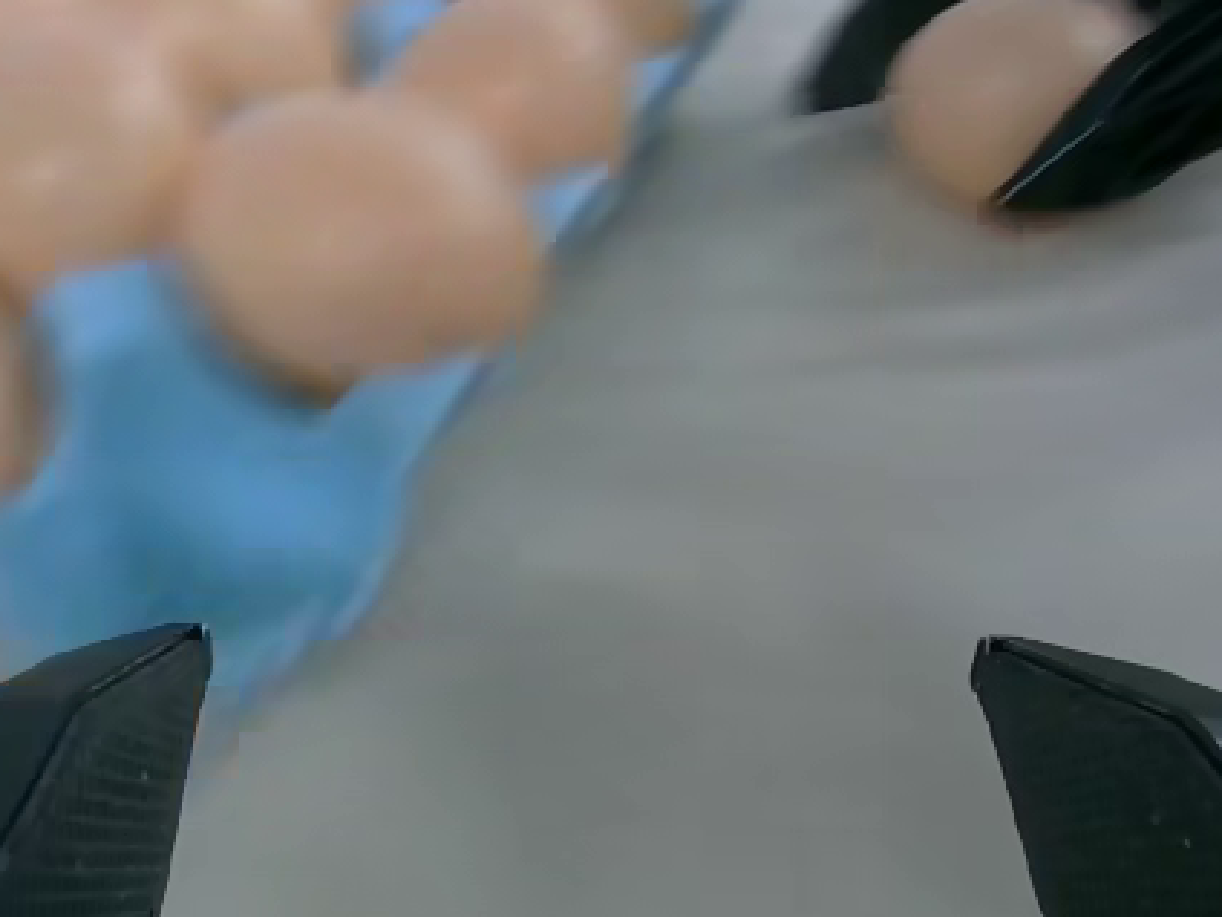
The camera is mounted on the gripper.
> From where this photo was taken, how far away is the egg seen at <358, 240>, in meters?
0.148 m
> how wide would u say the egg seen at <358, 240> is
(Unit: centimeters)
4.7 cm
